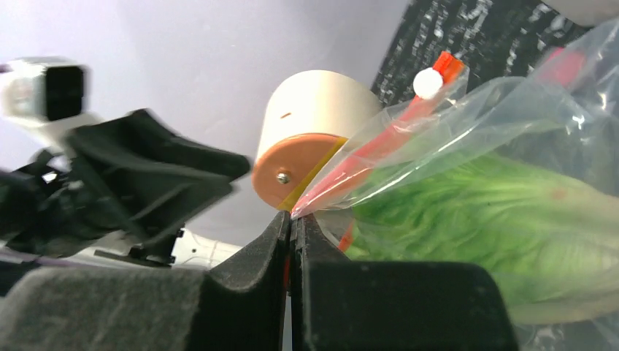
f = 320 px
Operator: What is the depth value of the spot at pixel 323,240? I need it in mm. Answer in a sentence.
Robot: The image puts the spot at pixel 323,240 at a depth of 101 millimetres.
Operator: The spot at pixel 577,145 nearer to the lens than the spot at pixel 68,199? Return a boolean.
Robot: false
Operator: Who's closer to the camera, the spot at pixel 107,195 or the spot at pixel 36,18? Answer in a sentence.
Robot: The spot at pixel 107,195 and the spot at pixel 36,18 differ in depth, and the closer of them is the spot at pixel 107,195.
